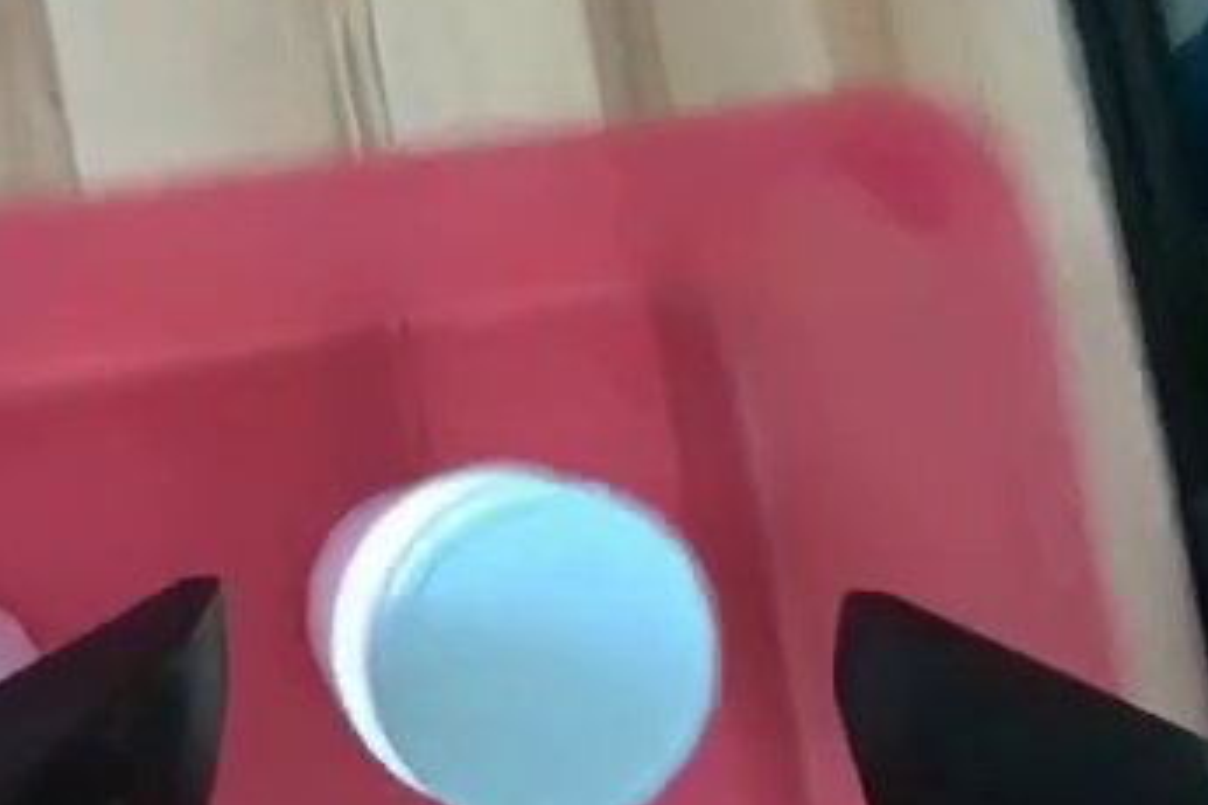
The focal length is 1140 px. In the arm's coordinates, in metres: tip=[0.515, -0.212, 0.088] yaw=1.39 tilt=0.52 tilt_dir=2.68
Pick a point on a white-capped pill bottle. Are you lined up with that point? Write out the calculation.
White-capped pill bottle: pixel (519, 645)
Going straight down, the gripper lands at: (544, 647)
Offset right in the picture: about -0.002 m
Offset up in the picture: about 0.001 m
Picture right, in the arm's axes = (cos(yaw), sin(yaw)) = (cos(1.39), sin(1.39)) = (0.180, 0.984)
Picture up, in the arm's axes = (-sin(yaw), cos(yaw)) = (-0.984, 0.180)
Move = offset right * picture right + offset up * picture up = -0.002 * (0.180, 0.984) + 0.001 * (-0.984, 0.180) = (-0.001, -0.002) m
New position = tip + move = (0.515, -0.212) + (-0.001, -0.002) = (0.514, -0.214) m
Length of the move = sqrt((-0.001)^2 + (-0.002)^2) = 0.002 m
Lined up (within 0.02 m)? 0.002 < 0.02, so yes
